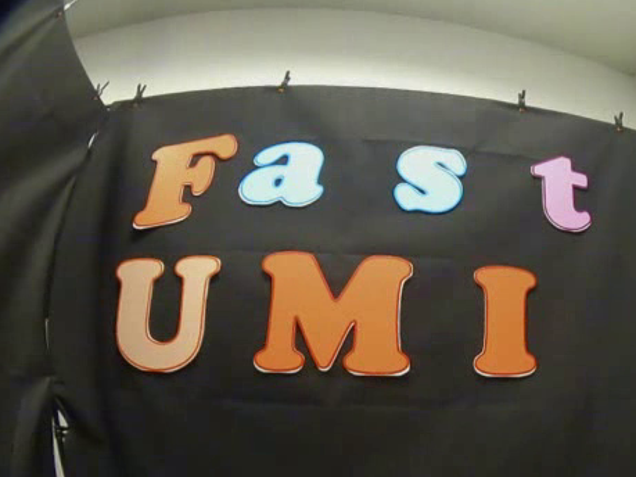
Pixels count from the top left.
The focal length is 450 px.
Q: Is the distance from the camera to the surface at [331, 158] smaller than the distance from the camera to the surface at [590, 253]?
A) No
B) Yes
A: A
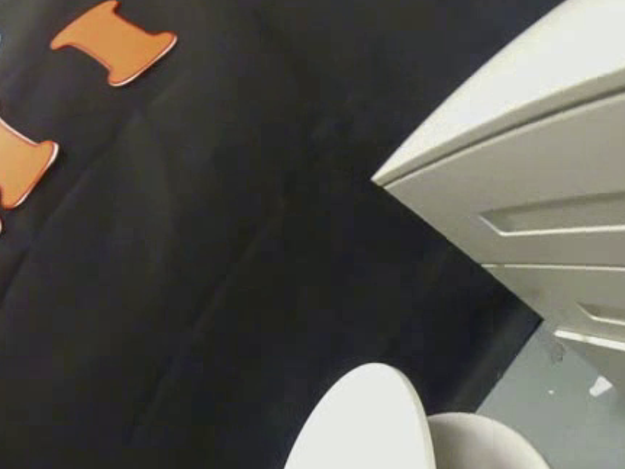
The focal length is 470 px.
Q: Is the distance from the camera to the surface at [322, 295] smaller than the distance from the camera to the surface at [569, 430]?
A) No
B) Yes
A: A
